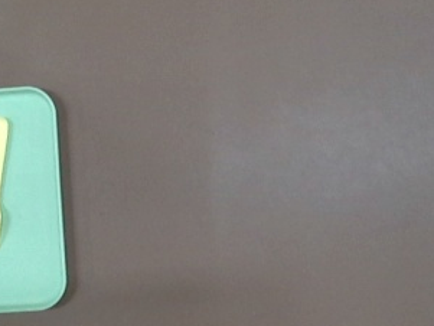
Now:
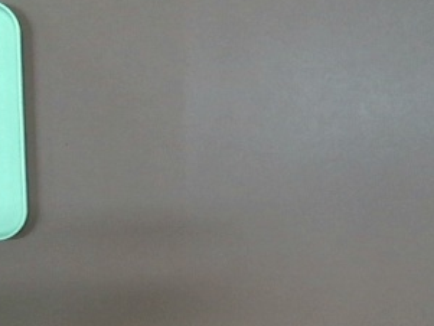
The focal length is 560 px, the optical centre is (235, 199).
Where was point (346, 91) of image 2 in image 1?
[363, 149]
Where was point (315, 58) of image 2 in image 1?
[331, 120]
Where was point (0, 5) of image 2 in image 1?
[37, 90]
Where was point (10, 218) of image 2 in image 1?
[50, 288]
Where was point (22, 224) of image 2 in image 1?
[62, 293]
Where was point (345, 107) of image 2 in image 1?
[363, 164]
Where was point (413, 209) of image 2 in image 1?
out of view
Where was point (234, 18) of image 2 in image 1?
[253, 88]
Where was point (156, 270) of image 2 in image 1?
out of view
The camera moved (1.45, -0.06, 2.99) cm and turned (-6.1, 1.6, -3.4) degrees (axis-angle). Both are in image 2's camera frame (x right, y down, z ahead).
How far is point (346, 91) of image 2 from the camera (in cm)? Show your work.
In image 1: (363, 149)
Lens distortion: small
With the camera's turn undone = (363, 149) rotated by (6.1, -1.6, 3.4) degrees = (353, 96)
Disparity in x = 353 − 346 = 7 px, too small to triangulate
Estimated depth ≈ 61.7 cm
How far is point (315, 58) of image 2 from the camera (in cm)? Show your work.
In image 1: (331, 120)
Lens distortion: small
With the camera's turn undone = (331, 120) rotated by (6.1, -1.6, 3.4) degrees = (323, 64)
Disparity in x = 323 − 315 = 8 px, too small to triangulate
Estimated depth ≈ 61.4 cm
